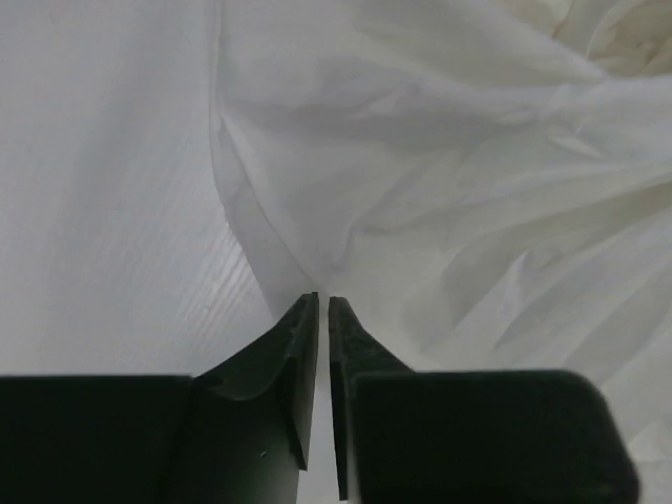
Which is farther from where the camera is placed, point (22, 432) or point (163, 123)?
point (163, 123)

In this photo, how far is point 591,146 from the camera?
0.479ft

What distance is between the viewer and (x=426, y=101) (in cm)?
14.2

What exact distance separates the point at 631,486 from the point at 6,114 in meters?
0.194

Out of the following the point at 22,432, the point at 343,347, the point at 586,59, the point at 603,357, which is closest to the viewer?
the point at 22,432

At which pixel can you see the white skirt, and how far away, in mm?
[473, 189], 150 mm

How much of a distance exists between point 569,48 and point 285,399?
0.145 meters

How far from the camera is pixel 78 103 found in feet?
0.475

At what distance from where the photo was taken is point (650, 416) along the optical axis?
0.591ft

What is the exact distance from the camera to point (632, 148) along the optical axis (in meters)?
0.146

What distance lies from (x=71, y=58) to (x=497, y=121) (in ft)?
0.494

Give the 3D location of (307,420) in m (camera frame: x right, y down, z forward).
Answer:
(-0.009, 0.045, 0.113)

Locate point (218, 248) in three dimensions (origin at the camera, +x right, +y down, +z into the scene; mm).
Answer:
(-47, -4, 161)

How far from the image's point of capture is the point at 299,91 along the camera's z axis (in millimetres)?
143

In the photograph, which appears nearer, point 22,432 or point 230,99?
point 22,432

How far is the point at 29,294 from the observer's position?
164 mm

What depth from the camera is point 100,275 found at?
0.163m

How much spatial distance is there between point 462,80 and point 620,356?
0.429ft
